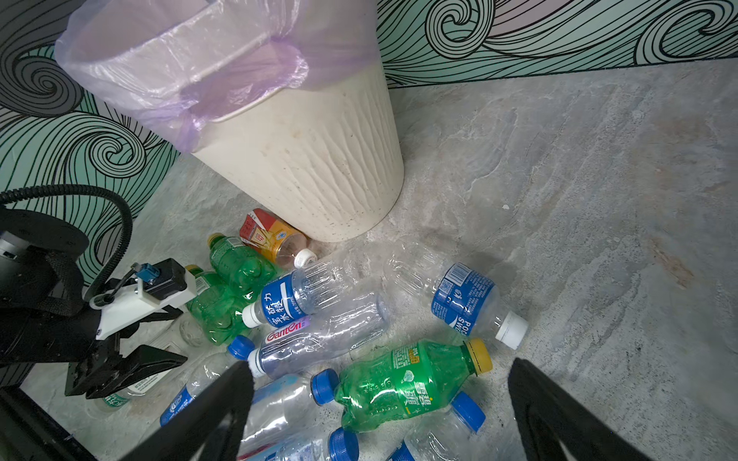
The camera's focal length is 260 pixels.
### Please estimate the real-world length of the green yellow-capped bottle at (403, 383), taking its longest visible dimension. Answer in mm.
about 155 millimetres

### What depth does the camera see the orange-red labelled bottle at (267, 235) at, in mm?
about 387 millimetres

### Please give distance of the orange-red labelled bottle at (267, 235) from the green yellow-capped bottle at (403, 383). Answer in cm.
about 26.7 centimetres

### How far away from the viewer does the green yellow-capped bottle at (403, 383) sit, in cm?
about 24.8 centimetres

